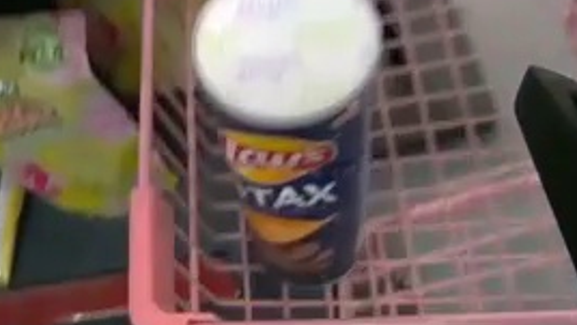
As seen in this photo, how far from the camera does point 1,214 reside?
2.035 feet

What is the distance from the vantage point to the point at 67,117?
0.502 metres

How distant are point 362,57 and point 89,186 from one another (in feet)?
1.226

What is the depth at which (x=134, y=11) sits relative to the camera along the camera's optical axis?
58.0 centimetres

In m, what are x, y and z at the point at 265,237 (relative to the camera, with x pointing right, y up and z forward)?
(-0.013, -0.038, 0.367)

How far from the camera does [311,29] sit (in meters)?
0.261

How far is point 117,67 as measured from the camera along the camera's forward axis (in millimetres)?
598

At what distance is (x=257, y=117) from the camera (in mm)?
253

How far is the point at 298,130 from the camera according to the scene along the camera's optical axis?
0.260m

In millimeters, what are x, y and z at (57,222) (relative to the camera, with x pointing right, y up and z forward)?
(-210, -55, 622)

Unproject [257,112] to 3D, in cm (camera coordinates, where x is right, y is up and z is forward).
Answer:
(-1.2, 1.8, 25.3)

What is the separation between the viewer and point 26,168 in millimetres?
564

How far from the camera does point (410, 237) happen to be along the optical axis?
1.037 meters
